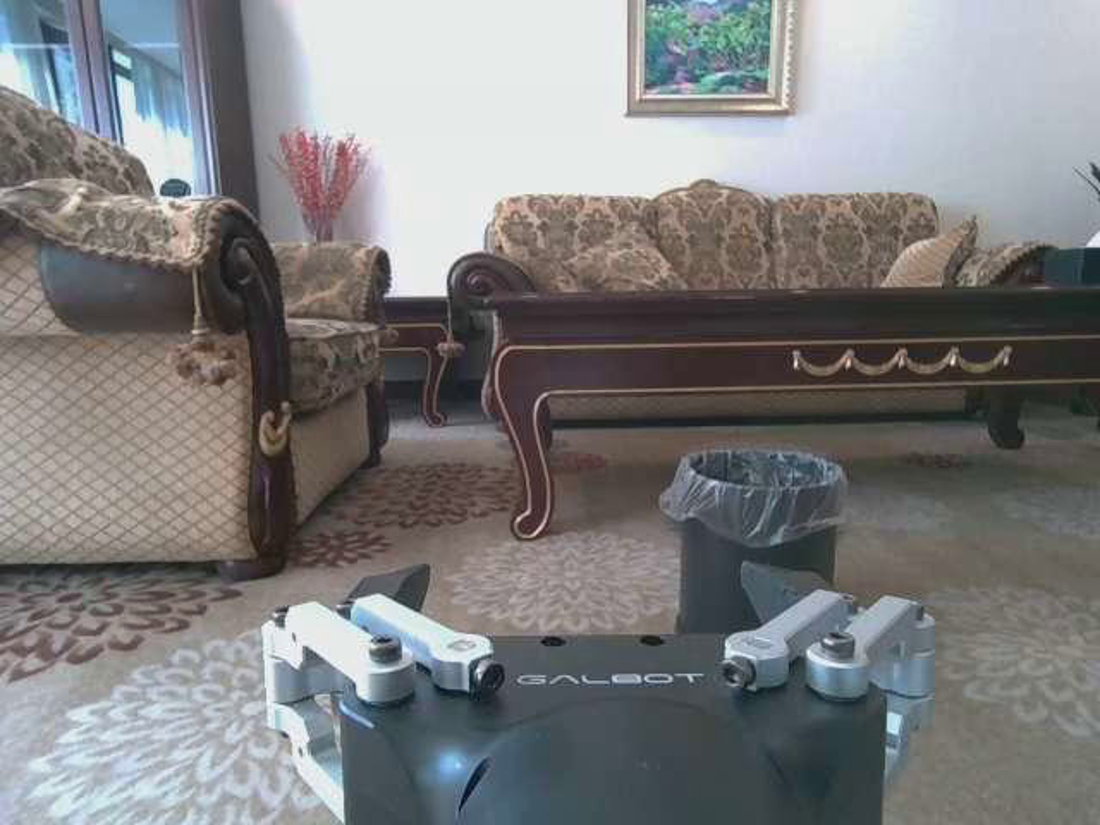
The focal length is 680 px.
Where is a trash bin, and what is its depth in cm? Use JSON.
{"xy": [746, 506], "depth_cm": 86.4}
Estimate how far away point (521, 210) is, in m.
3.014
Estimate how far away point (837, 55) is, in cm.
319.3
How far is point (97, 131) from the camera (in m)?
2.783
